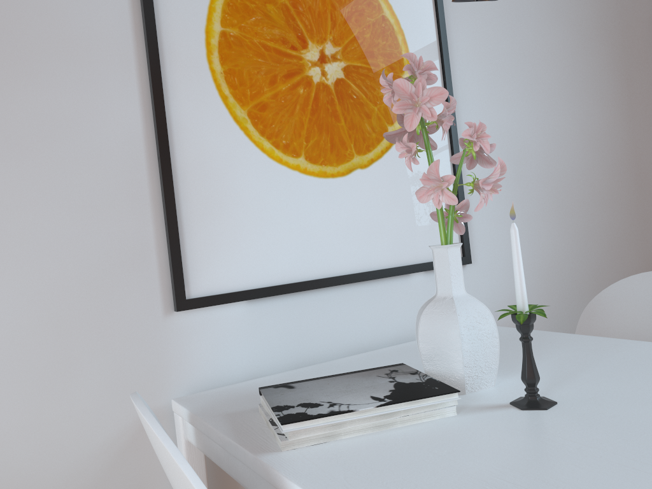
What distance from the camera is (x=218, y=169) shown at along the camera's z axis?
3.83 feet

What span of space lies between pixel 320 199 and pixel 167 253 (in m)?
0.37

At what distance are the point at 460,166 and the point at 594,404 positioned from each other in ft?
1.36

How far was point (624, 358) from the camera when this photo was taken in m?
1.01

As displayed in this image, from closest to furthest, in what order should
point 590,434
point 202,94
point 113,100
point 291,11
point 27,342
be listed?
point 590,434 < point 27,342 < point 113,100 < point 202,94 < point 291,11

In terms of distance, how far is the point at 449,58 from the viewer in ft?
5.00

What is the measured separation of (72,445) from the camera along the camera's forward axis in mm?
1013

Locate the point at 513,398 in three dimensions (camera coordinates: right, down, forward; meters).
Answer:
(0.31, 0.24, 0.86)

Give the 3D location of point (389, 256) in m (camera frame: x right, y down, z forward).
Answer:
(0.20, 0.05, 1.37)

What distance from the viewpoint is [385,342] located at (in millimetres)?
1366

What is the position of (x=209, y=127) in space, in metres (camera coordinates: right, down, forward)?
(-0.20, -0.23, 1.16)

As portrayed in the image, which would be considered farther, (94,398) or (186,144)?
(186,144)

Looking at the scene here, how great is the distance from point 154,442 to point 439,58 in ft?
3.97

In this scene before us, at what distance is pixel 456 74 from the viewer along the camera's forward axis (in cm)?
153

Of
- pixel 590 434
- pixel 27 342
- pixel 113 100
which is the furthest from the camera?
pixel 113 100

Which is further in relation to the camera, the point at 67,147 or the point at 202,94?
the point at 202,94

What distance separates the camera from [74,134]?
104cm

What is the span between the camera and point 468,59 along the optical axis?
61.3 inches

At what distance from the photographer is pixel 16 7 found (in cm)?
101

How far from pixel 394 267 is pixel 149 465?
69cm

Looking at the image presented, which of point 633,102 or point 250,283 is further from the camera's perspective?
point 633,102

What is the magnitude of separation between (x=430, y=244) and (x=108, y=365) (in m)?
0.82

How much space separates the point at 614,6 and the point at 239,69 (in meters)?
1.45
